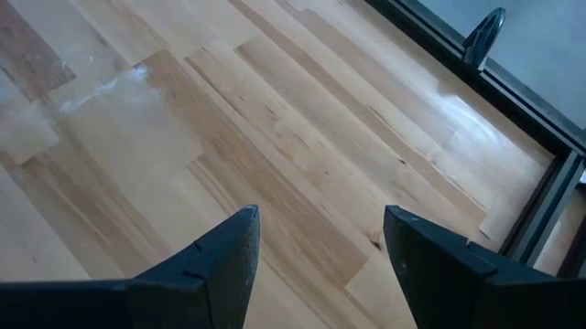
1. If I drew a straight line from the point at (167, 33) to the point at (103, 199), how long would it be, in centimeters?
About 18 centimeters apart.
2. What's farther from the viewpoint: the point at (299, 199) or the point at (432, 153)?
That's the point at (432, 153).
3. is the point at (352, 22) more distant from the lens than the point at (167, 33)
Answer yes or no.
Yes.
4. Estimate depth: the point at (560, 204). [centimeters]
29 centimeters.
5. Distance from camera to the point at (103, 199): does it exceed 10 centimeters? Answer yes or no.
Yes.
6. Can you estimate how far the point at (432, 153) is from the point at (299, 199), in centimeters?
I get 15 centimeters.
